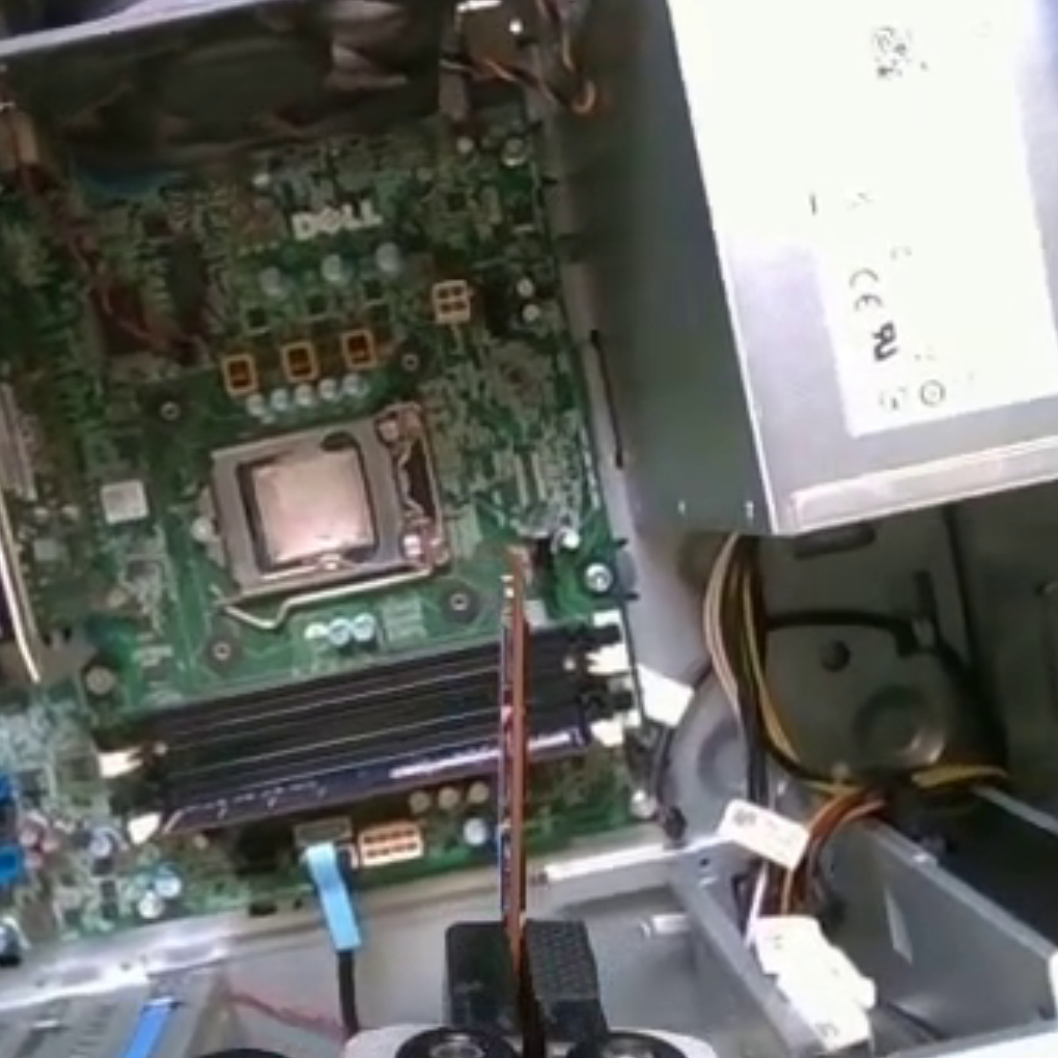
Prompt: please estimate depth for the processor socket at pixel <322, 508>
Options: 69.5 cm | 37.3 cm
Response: 37.3 cm

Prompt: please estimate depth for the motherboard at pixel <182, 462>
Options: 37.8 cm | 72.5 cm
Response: 37.8 cm

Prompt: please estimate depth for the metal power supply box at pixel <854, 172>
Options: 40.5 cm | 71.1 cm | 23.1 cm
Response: 23.1 cm

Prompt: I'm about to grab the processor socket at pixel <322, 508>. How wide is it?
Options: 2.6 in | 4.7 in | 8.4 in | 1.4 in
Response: 2.6 in

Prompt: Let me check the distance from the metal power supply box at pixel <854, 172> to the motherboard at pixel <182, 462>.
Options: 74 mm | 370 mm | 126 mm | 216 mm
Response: 216 mm

